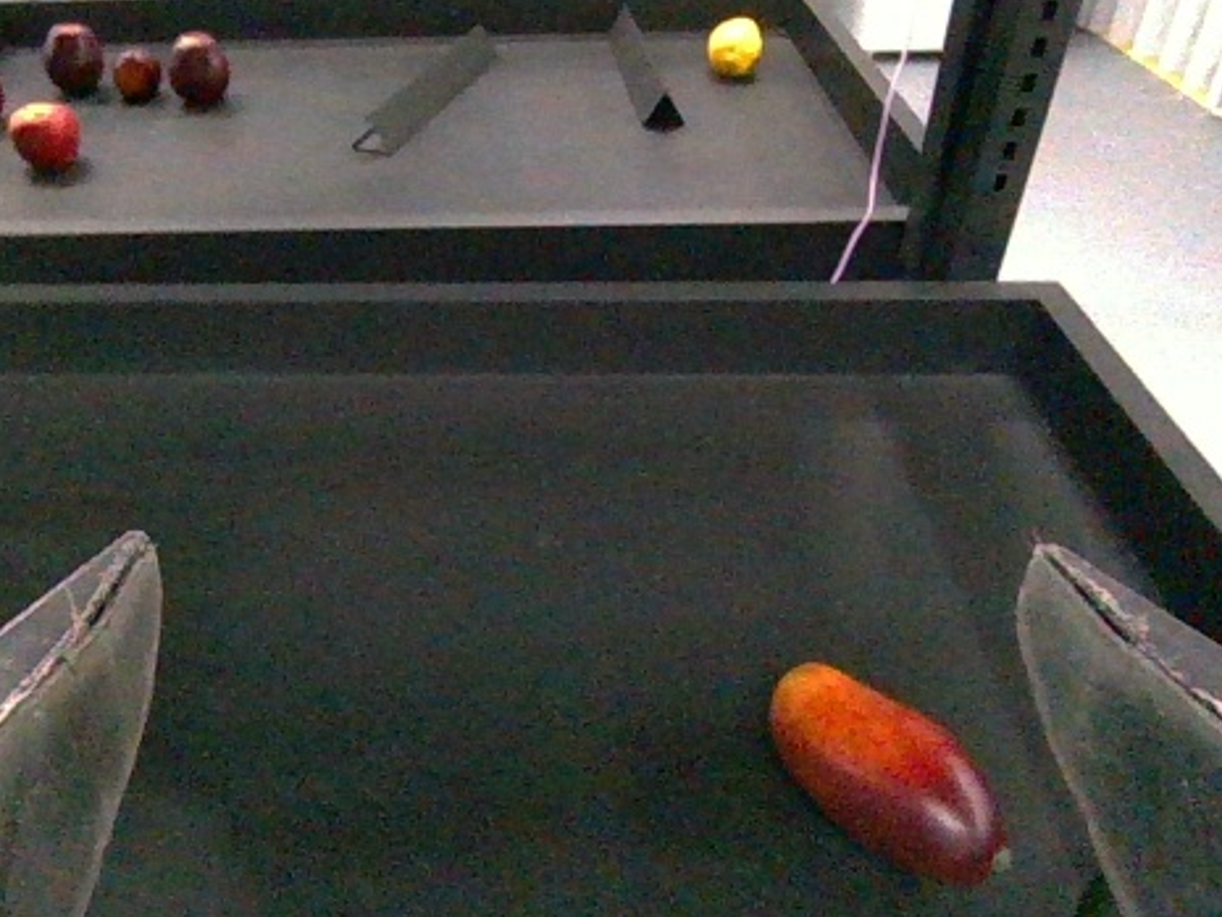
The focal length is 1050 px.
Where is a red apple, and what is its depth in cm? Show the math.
Position in the image: (43, 132)
Opposite edges: (11, 137), (80, 137)
Span in the image = 80 - 11 = 69 px
Actual span ≈ 7.2 cm
Distance from the camera = focal length · actual span / span in the image = 1050 · 7.2 / 69 = 109.6 cm
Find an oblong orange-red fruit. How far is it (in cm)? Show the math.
Position in the image: (884, 771)
Opposite edges: (854, 836), (923, 715)
Span in the image = √((923 - 854)² + (836 - 715)²) = 139 px
Actual span ≈ 6.5 cm
Distance from the camera = focal length · actual span / span in the image = 1050 · 6.5 / 139 = 49.1 cm
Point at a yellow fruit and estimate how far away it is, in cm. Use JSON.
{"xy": [739, 43], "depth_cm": 133.5}
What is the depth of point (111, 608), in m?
0.086
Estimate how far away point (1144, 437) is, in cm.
65.7
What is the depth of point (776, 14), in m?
1.521
